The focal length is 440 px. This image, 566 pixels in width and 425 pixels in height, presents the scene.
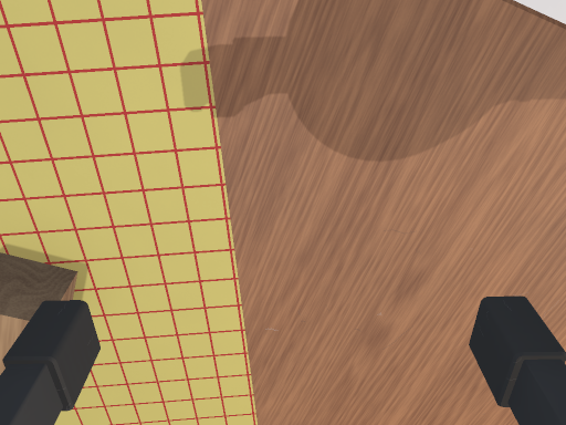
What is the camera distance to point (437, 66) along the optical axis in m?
0.196

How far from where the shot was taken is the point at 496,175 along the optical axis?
22.3 cm

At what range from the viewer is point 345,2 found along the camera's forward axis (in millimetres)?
181

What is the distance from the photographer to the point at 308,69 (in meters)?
0.194

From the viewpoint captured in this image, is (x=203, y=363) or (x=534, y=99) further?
(x=203, y=363)

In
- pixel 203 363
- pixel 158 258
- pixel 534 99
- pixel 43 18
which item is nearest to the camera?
pixel 43 18

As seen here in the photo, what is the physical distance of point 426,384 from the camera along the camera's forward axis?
0.298 meters

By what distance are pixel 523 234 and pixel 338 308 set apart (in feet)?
0.360

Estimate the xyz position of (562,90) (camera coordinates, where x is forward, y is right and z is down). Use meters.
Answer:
(0.204, 0.128, -0.056)

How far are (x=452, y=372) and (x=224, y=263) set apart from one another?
0.171 metres

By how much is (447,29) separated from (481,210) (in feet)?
0.314

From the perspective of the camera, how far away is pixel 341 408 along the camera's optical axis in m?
0.306

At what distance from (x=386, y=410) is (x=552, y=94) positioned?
0.737ft

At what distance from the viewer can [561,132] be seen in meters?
0.214

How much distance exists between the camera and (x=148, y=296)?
0.820ft

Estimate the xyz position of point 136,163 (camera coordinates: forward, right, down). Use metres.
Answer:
(0.211, -0.070, -0.023)

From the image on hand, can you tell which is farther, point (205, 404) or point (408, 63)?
point (205, 404)
